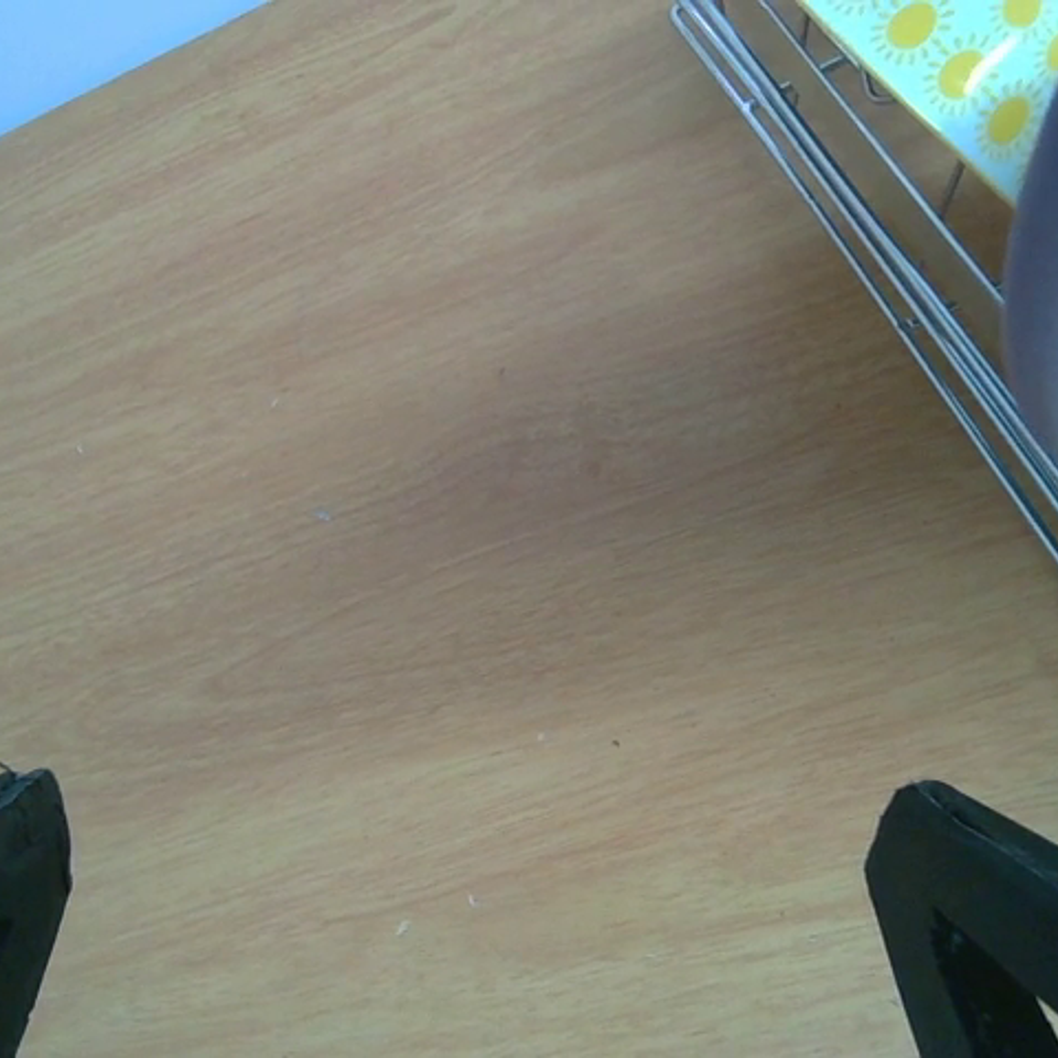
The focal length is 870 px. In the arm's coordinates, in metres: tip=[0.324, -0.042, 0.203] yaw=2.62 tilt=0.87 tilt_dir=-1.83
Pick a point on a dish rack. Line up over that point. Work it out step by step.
Dish rack: pixel (918, 225)
Spot straight below the gripper: (648, 852)
Offset right in the image ~ 0.109 m
Offset up in the image ~ 0.211 m
Image right, in the arm's axes = (cos(yaw), sin(yaw)) = (cos(2.62), sin(2.62)) = (-0.867, 0.498)
Image up, in the arm's axes = (-sin(yaw), cos(yaw)) = (-0.498, -0.867)
Move = offset right * image right + offset up * image up = 0.109 * (-0.867, 0.498) + 0.211 * (-0.498, -0.867) = (-0.200, -0.129) m
Goal = tip + move = (0.324, -0.042) + (-0.200, -0.129) = (0.124, -0.171) m
Distance to move = sqrt((-0.200)**2 + (-0.129)**2) = 0.238 m
Already lined up (within 0.02 m)? 0.238 >= 0.02, so no
